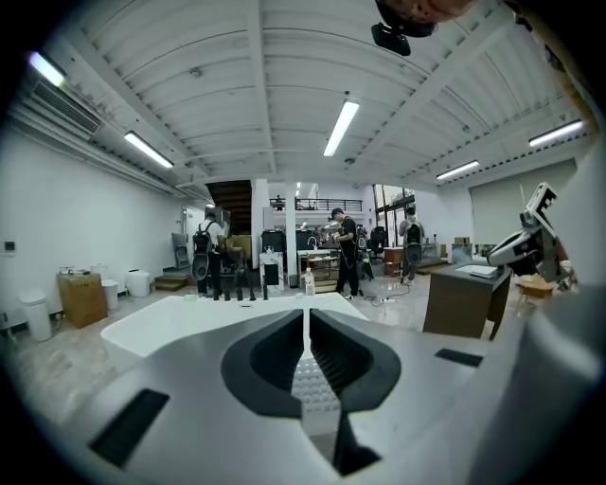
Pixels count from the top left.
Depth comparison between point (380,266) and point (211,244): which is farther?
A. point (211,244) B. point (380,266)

B

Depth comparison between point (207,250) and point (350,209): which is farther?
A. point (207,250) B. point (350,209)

B

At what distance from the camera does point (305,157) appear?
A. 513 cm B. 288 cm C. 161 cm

B

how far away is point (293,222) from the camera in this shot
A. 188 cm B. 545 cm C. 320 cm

C

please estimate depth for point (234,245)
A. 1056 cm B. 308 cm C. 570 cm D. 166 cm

B

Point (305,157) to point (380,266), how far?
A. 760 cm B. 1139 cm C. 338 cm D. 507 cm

C

